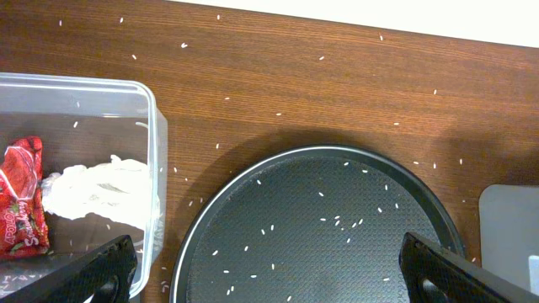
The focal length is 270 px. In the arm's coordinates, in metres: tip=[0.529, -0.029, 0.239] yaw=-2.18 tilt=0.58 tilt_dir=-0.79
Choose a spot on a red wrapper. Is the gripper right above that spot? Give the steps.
Red wrapper: at (20, 198)
Going straight down, the gripper lands at: (246, 202)
Error right in the image ~ -0.247 m
Error up in the image ~ 0.004 m
Image right, in the arm's axes = (cos(yaw), sin(yaw)) = (cos(-2.18), sin(-2.18)) = (-0.572, -0.820)
Image up, in the arm's axes = (-sin(yaw), cos(yaw)) = (0.820, -0.572)
Move = error right * image right + error up * image up = -0.247 * (-0.572, -0.820) + 0.004 * (0.820, -0.572) = (0.145, 0.200) m
Goal = tip + move = (0.529, -0.029) + (0.145, 0.200) = (0.674, 0.171) m
Distance to move = sqrt(0.145**2 + 0.200**2) = 0.247 m
Lined up (within 0.02 m)? 0.247 >= 0.02, so no
